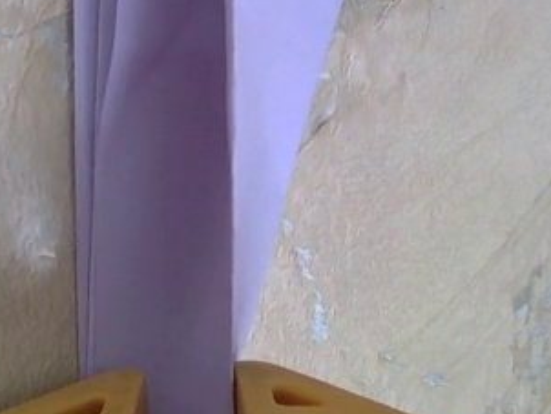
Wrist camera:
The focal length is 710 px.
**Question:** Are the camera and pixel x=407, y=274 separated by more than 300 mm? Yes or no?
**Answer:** No

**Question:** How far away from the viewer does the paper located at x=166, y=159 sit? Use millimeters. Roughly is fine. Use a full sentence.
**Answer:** From the viewpoint of this photo, the paper located at x=166, y=159 is 90 mm away.

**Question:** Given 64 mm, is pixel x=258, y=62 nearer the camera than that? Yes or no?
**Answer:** No

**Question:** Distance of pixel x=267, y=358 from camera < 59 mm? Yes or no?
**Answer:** No

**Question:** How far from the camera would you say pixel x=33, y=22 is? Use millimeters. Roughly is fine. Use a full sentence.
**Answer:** In this image, the depth of pixel x=33, y=22 is roughly 78 mm.

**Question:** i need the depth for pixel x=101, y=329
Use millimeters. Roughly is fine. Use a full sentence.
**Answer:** Pixel x=101, y=329 appears at a camera distance of 89 mm.

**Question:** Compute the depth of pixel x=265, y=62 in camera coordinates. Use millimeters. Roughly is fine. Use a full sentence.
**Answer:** Pixel x=265, y=62 is at a depth of 102 mm.

